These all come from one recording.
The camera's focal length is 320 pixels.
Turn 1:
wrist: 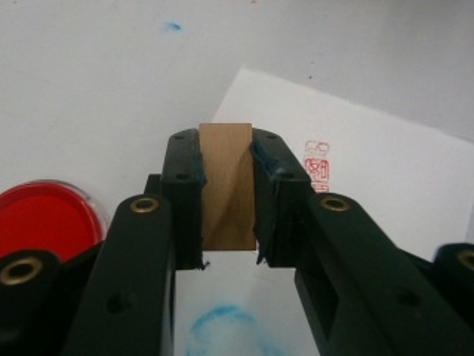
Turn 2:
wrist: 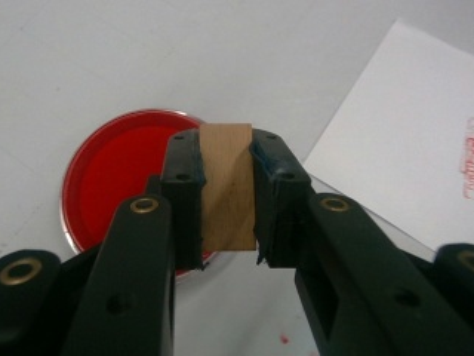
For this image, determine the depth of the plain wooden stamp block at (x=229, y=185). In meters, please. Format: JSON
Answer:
{"value_m": 0.100}
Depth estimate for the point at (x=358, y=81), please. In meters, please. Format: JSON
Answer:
{"value_m": 0.174}
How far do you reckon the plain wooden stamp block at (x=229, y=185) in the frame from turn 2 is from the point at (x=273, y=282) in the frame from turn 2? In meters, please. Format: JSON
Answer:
{"value_m": 0.062}
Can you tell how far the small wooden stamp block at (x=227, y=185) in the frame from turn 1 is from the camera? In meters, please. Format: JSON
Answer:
{"value_m": 0.100}
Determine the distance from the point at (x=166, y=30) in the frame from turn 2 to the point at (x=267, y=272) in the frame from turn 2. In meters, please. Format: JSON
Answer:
{"value_m": 0.139}
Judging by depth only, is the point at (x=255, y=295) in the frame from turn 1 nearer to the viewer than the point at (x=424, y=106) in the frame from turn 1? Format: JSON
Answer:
{"value": true}
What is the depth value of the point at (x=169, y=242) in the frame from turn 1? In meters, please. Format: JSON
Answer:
{"value_m": 0.065}
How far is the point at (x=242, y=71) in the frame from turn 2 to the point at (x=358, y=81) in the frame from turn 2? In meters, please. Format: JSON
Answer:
{"value_m": 0.061}
